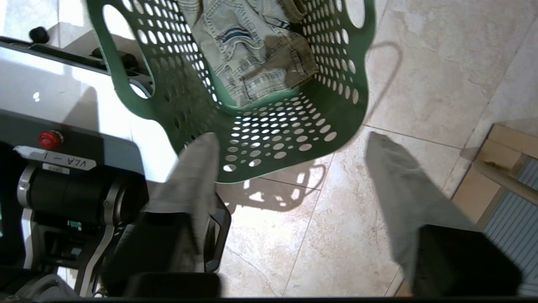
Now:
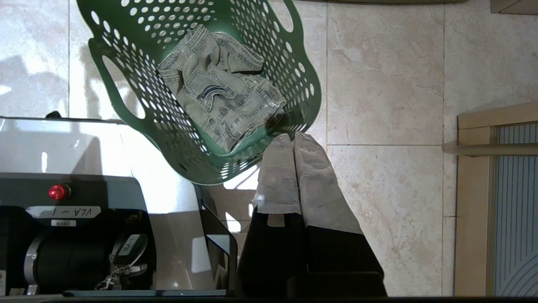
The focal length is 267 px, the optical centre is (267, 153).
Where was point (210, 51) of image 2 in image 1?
out of view
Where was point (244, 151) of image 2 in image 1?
[257, 110]
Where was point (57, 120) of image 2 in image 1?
[46, 56]
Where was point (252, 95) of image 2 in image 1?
[281, 52]
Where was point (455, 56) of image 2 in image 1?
[530, 55]
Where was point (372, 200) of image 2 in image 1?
[371, 183]
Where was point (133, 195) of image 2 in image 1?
[131, 158]
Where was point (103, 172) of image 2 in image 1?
[100, 129]
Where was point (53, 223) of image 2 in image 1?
[44, 166]
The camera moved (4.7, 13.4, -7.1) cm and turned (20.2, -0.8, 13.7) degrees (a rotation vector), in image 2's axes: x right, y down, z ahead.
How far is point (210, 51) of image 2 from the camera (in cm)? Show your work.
Match in image 1: out of view, so can't triangulate
Depth by eye ≈ 63.6 cm
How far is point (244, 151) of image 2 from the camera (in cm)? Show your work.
Match in image 1: (257, 110)
Lens distortion: small
With the camera's turn undone = (257, 110) rotated by (-20.2, 0.8, -13.7) degrees = (262, 207)
Disparity in y = 207 - 151 = 56 px
Pixels from centre = 207 - 153 = 54 px
Depth = (focal length * move down - pixels from centre * move ahead) / disparity = (267 * 13.4 - 54 * (-7.1)) / 56 = (3577.8 - (-383.4)) / 56 = 3961.2 / 56 = 70.7 cm
